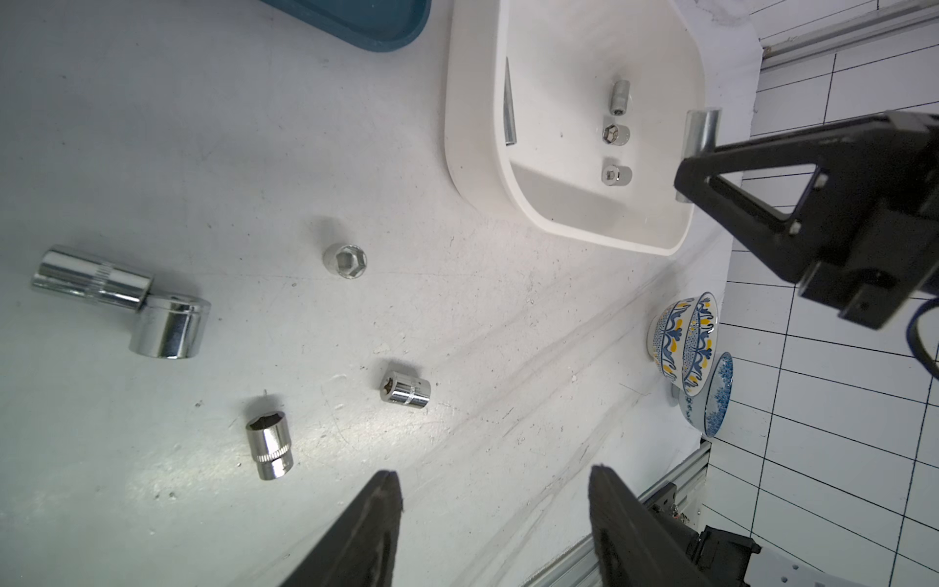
| required lateral move for the loose sockets | left |
